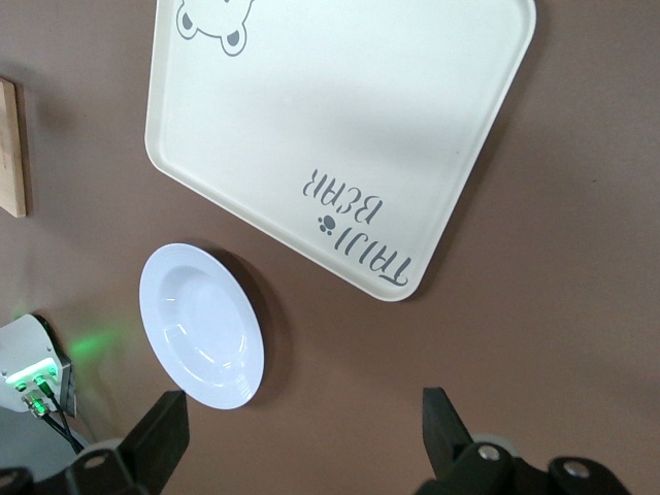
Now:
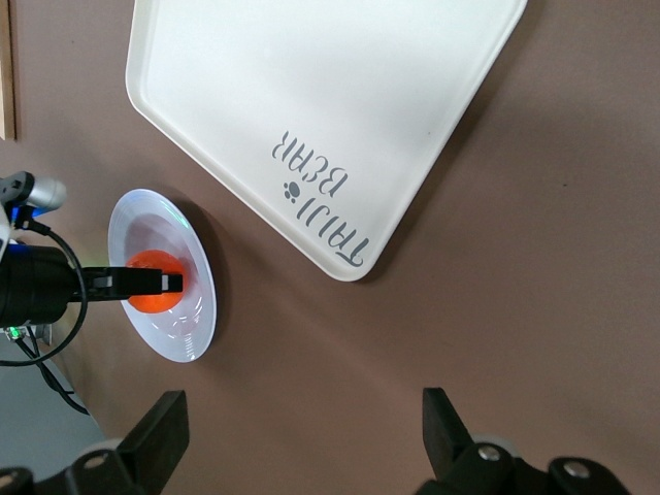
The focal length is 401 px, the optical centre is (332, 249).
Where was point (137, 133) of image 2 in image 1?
[159, 192]
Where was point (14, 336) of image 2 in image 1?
[41, 413]
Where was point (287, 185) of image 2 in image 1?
[321, 219]
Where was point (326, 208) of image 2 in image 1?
[364, 235]
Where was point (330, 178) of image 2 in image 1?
[365, 207]
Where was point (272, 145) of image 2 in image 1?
[302, 184]
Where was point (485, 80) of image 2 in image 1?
[504, 99]
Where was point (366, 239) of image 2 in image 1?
[408, 259]
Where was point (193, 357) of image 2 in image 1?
[242, 402]
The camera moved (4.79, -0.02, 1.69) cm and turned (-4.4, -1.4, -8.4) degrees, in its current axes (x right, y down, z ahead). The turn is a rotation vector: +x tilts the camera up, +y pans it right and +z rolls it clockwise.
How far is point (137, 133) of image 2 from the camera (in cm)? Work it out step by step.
In image 1: (159, 192)
Lens distortion: small
With the camera's turn undone = (159, 192) rotated by (4.4, 1.4, 8.4) degrees = (180, 137)
Shift in x = 180 − 137 = 43 px
Pixels from centre = 180 − 332 = -152 px
Depth = (focal length × move right − pixels from centre × move ahead) ÷ shift = (401 × 4.79 − (-152) × 1.69) ÷ 43 = (1920.79 − (-256.88)) ÷ 43 = 2177.67 ÷ 43 = 50.6 cm
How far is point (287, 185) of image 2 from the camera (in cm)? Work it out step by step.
In image 1: (321, 219)
Lens distortion: small
With the camera's turn undone = (321, 219) rotated by (4.4, 1.4, 8.4) degrees = (338, 187)
Shift in x = 338 − 287 = 51 px
Pixels from centre = 338 − 332 = 6 px
Depth = (focal length × move right − pixels from centre × move ahead) ÷ shift = (401 × 4.79 − 6 × 1.69) ÷ 51 = (1920.79 − 10.14) ÷ 51 = 1910.65 ÷ 51 = 37.5 cm
